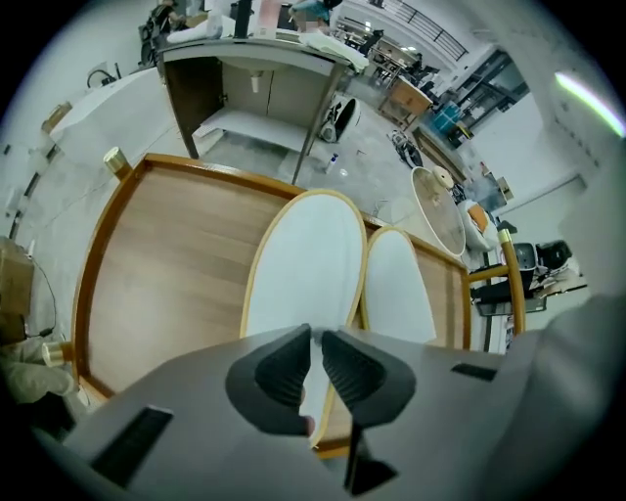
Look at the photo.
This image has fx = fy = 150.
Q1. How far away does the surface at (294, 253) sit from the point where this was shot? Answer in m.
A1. 0.137 m.

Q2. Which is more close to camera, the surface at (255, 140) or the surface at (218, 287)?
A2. The surface at (218, 287).

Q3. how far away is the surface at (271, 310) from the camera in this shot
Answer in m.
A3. 0.126 m.

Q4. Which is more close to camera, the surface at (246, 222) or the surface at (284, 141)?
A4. The surface at (246, 222).

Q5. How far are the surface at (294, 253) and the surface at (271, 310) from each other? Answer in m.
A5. 0.056 m.

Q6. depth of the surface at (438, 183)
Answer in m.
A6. 0.678 m.

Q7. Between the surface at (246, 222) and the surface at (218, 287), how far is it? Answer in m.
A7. 0.068 m.

